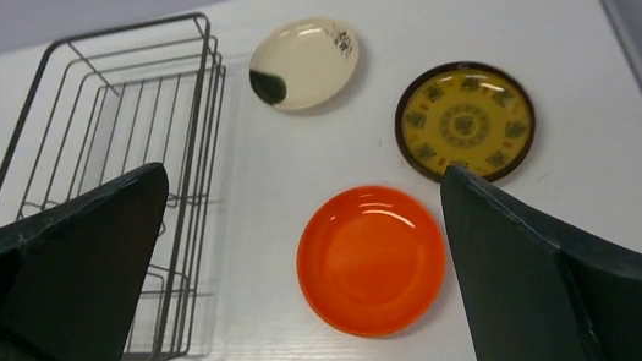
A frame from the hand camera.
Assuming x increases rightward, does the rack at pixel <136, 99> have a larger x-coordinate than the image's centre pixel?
No
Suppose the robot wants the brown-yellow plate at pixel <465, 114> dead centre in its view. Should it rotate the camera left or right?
Right
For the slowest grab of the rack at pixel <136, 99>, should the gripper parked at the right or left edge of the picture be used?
Right
